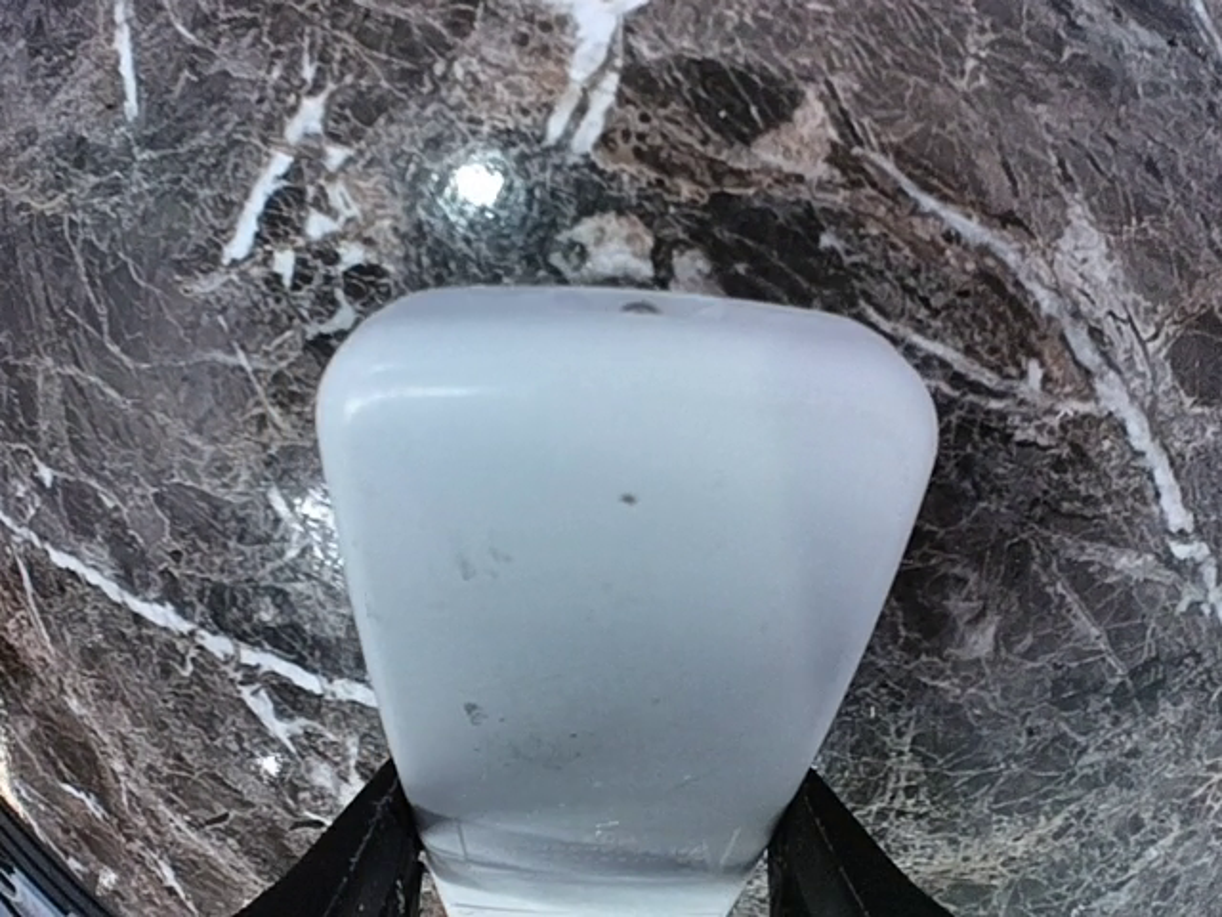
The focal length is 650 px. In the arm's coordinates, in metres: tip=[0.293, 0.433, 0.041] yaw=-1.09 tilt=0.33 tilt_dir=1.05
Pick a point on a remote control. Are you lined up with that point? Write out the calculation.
Remote control: pixel (621, 574)
Spot straight below the gripper: (595, 791)
Offset right in the image ≈ 0.007 m
Offset up in the image ≈ 0.048 m
Image right, in the arm's axes = (cos(yaw), sin(yaw)) = (cos(-1.09), sin(-1.09)) = (0.462, -0.887)
Image up, in the arm's axes = (-sin(yaw), cos(yaw)) = (0.887, 0.462)
Move = offset right × image right + offset up × image up = 0.007 × (0.462, -0.887) + 0.048 × (0.887, 0.462) = (0.046, 0.016) m
Target = tip + move = (0.293, 0.433) + (0.046, 0.016) = (0.339, 0.449) m
Distance to move = √(0.046² + 0.016²) = 0.049 m
Lined up (within 0.02 m)? 0.049 ≥ 0.02, so no
